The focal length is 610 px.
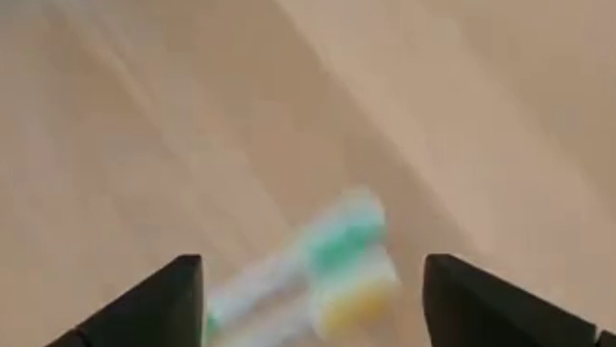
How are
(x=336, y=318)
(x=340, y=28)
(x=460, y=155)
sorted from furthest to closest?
(x=340, y=28)
(x=460, y=155)
(x=336, y=318)

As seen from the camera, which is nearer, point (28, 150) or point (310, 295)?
point (310, 295)

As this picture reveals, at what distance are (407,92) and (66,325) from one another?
0.145 meters

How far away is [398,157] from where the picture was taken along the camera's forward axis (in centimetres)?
21.7

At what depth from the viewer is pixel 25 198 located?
21.2cm

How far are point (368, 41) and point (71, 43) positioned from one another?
4.68 inches

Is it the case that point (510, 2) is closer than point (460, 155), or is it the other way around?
point (460, 155)

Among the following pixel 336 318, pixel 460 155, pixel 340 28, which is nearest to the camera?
pixel 336 318

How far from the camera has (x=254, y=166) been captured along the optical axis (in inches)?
8.49

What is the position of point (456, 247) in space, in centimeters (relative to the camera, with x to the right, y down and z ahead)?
(4.8, 2.4, 20.4)

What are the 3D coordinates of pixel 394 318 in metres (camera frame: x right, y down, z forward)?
(0.027, 0.046, 0.195)

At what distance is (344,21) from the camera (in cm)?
23.9

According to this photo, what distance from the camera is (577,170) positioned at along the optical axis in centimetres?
21.4

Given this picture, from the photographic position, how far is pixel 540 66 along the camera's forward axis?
0.230m

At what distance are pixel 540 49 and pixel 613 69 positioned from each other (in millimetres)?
26

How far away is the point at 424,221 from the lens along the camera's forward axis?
8.16 inches

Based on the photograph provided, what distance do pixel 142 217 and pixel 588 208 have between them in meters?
0.151

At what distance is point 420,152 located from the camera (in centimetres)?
21.7

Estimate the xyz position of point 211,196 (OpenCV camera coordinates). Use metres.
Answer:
(-0.034, 0.008, 0.211)

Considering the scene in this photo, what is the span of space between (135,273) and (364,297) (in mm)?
77

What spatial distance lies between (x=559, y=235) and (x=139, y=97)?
0.156 metres

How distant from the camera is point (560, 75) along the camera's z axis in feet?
0.748

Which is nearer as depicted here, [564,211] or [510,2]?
[564,211]
